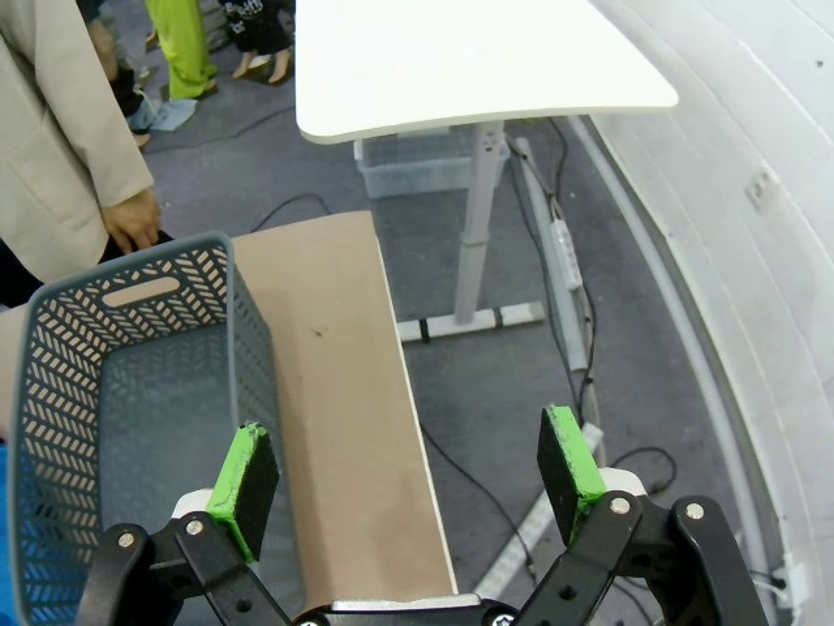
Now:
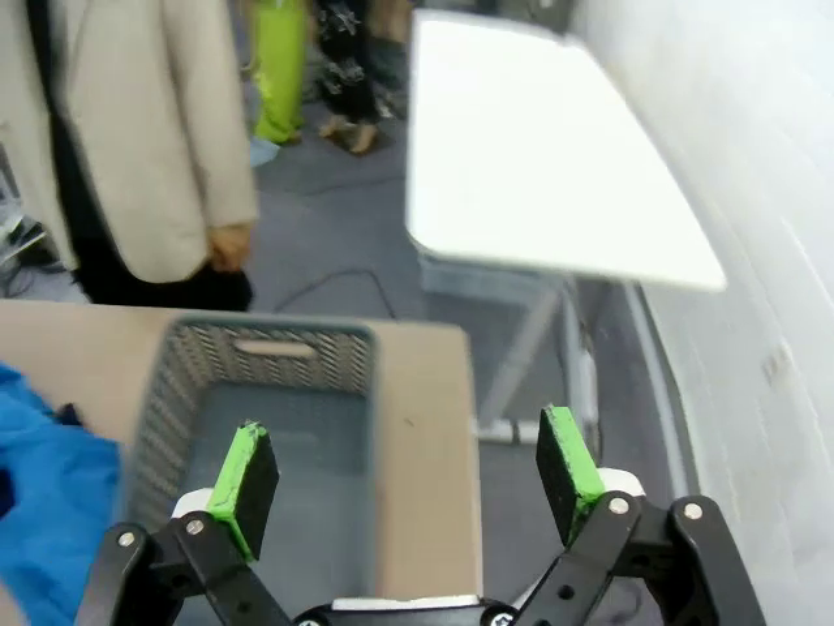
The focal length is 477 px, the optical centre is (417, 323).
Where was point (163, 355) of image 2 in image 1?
[34, 338]
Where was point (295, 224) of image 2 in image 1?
[227, 170]
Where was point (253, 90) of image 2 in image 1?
[161, 56]
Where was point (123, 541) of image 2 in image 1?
on the gripper
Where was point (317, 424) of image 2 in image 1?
[216, 364]
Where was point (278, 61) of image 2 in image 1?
[169, 19]
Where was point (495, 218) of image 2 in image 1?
[388, 86]
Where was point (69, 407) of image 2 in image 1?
out of view
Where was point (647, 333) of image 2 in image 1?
[617, 186]
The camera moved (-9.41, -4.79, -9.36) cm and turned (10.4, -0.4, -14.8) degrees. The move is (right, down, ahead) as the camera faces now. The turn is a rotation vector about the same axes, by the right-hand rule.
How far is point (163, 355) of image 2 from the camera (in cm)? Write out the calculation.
In image 1: (34, 338)
Lens distortion: too large to triangulate
Depth ~ 42.2 cm
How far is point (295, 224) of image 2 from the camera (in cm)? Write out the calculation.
In image 1: (227, 170)
Lens distortion: too large to triangulate
Depth ~ 196.2 cm
